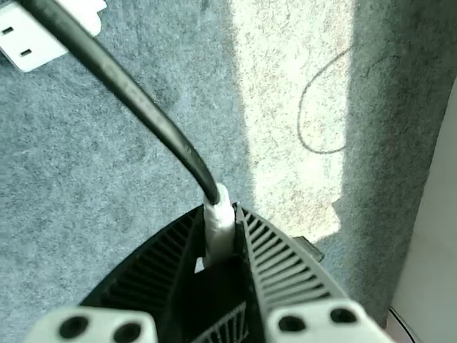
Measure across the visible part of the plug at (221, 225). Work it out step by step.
Real size ≈ 1.1 cm
Endpoints: (204, 225), (234, 225)
Apparent size = 234 - 204 = 30 px
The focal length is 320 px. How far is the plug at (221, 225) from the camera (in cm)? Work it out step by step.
Distance from the camera = focal length · real size / apparent size = 320 · 1.1 / 30 = 11.7 cm
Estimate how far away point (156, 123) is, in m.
0.084
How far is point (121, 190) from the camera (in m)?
0.262
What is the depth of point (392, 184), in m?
0.420
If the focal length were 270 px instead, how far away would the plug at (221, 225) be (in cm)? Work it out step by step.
Distance from the camera = focal length · real size / apparent size = 270 · 1.1 / 30 = 9.9 cm
